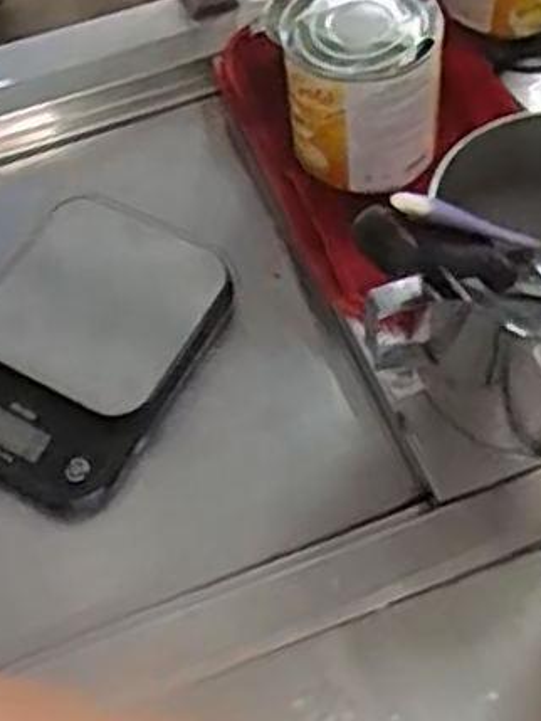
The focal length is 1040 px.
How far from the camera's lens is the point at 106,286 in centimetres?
66.8

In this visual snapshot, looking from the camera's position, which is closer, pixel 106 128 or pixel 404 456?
pixel 404 456

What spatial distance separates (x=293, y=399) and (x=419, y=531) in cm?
12.7

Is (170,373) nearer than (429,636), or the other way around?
(429,636)

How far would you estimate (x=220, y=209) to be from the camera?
0.755 m

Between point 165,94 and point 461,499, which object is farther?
point 165,94

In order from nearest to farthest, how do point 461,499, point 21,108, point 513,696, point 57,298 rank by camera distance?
point 513,696, point 461,499, point 57,298, point 21,108

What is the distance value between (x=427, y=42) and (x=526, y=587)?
0.312 m

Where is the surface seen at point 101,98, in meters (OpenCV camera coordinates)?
(-0.131, -0.204, 0.789)

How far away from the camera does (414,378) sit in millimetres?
634

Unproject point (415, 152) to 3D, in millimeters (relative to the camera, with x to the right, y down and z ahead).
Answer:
(95, -136, 675)

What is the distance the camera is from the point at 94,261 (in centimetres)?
67.8

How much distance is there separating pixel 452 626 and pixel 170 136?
421 mm

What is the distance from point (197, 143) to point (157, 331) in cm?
19.6

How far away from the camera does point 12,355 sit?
64.6 cm

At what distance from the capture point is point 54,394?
0.636m

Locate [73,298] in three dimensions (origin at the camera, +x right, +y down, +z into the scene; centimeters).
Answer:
(-12.7, -4.0, 66.5)

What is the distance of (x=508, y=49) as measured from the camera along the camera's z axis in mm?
768

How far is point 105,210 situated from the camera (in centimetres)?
70.3

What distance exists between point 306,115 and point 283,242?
0.097m

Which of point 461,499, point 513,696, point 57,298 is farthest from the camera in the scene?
point 57,298

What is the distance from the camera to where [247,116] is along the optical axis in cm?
76.2

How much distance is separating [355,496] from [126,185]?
0.992ft
